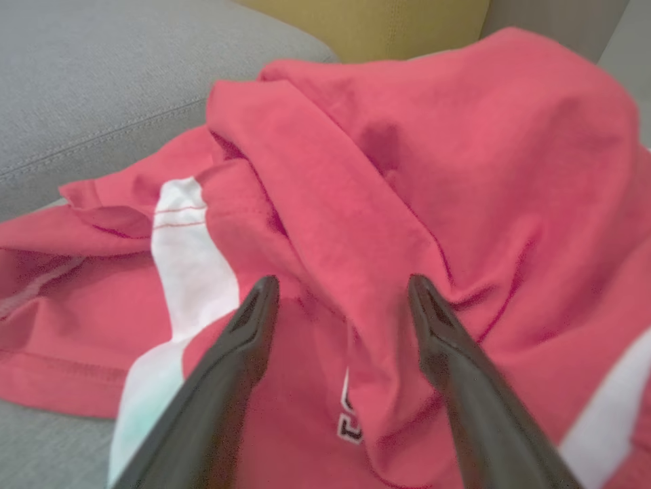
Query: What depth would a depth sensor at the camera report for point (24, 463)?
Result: approximately 4.0 inches
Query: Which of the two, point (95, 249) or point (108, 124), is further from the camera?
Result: point (108, 124)
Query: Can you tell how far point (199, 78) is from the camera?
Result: approximately 15.6 inches
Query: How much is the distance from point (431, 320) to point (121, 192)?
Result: approximately 5.8 inches
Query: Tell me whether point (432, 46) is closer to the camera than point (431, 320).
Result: no
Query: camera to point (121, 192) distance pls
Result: approximately 6.1 inches
